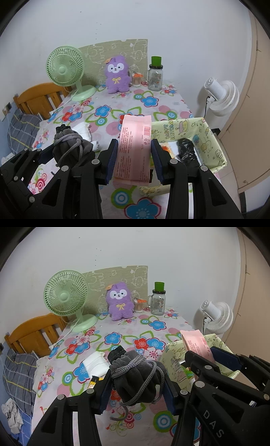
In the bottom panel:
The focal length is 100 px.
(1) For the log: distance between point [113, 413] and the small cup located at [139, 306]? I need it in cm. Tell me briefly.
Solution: I get 53.6 centimeters.
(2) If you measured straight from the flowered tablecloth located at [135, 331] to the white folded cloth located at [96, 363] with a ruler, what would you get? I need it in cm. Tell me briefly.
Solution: Best guess: 22.7 centimeters.
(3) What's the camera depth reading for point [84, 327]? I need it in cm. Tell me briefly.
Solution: Looks like 48.5 centimeters.
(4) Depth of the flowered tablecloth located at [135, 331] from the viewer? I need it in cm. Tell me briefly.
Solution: I'd estimate 45.3 centimeters.
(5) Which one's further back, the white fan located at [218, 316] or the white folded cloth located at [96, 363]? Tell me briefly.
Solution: the white fan
